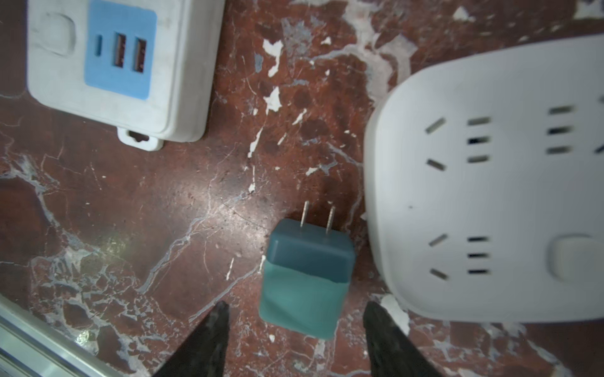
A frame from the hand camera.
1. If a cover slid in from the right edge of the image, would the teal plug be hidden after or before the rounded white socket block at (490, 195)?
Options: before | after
after
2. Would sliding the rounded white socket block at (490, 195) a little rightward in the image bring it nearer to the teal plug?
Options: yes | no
no
